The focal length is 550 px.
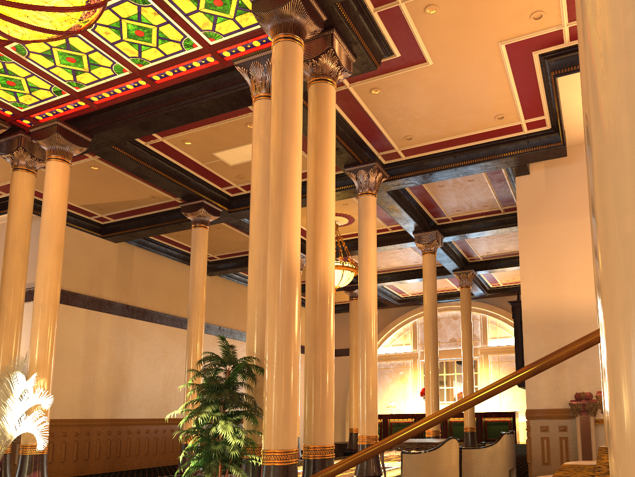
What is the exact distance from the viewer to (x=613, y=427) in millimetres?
673

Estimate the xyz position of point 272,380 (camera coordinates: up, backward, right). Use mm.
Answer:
(-1408, -5352, -430)

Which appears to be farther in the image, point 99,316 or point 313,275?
point 99,316

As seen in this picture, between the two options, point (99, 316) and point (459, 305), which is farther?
point (459, 305)

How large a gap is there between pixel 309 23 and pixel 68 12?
2744mm

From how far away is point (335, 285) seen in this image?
1349cm

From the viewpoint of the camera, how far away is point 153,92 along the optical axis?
909cm

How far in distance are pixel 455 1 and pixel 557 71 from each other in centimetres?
192

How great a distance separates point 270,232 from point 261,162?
1.70 m

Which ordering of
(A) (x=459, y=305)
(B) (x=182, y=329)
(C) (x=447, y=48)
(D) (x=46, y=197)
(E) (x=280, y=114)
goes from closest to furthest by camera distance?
(E) (x=280, y=114) < (C) (x=447, y=48) < (D) (x=46, y=197) < (B) (x=182, y=329) < (A) (x=459, y=305)

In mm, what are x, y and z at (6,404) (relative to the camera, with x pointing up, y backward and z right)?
(-2365, -7865, -4375)

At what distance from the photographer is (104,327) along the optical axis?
46.7 feet

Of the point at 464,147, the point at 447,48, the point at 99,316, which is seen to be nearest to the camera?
the point at 447,48

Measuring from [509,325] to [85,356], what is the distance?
14834mm

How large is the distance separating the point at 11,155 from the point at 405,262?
1131 cm

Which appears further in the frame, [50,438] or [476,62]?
[50,438]

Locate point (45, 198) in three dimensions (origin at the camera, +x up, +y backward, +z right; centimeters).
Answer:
(58, -920, -424)

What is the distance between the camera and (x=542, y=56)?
7.97 m

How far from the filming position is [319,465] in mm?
5730

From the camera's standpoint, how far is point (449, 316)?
863 inches

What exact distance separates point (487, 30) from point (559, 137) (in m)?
3.14

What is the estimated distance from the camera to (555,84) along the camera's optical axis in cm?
816

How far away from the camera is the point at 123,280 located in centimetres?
1507
